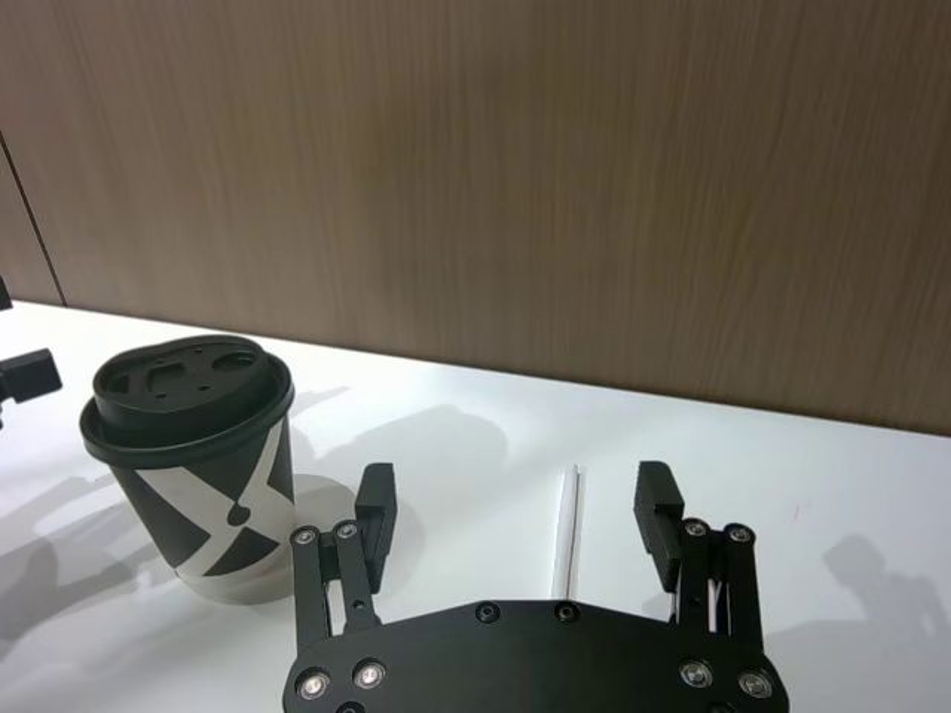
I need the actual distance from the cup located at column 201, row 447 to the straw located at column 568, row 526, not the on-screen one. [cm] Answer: About 19.1 centimeters.
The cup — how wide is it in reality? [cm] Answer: About 7.9 centimeters.
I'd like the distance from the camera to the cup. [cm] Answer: About 23.4 centimeters.
